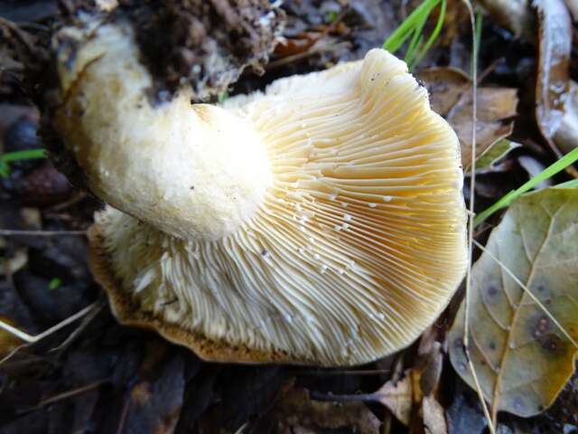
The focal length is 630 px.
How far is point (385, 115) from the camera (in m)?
0.124
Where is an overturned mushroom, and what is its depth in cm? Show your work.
Pixel: (267, 205)
Opposite edges: (65, 144), (462, 259)
Apparent span = √((462 - 65)² + (259 - 144)²) = 413 px
Physical span ≈ 8.3 cm
Depth = focal length × physical span / apparent span = 630 × 8.3 / 413 = 12.7 cm
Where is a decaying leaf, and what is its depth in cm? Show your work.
Pixel: (514, 316)
Opposite edges: (494, 418), (548, 188)
Apparent span = √((548 - 494)² + (418 - 188)²) = 236 px
Physical span ≈ 5.4 cm
Depth = focal length × physical span / apparent span = 630 × 5.4 / 236 = 14.4 cm
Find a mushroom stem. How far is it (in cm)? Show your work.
Pixel: (155, 141)
Opposite edges: (58, 56), (246, 221)
Apparent span = √((246 - 58)² + (221 - 56)²) = 250 px
Physical span ≈ 4.4 cm
Depth = focal length × physical span / apparent span = 630 × 4.4 / 250 = 11.1 cm
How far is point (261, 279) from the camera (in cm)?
13.4
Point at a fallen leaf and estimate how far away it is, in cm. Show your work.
Pixel: (462, 106)
Opposite edges: (424, 70), (506, 136)
Apparent span = √((506 - 424)² + (136 - 70)²) = 105 px
Physical span ≈ 2.8 cm
Depth = focal length × physical span / apparent span = 630 × 2.8 / 105 = 16.8 cm
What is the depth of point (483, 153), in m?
0.156
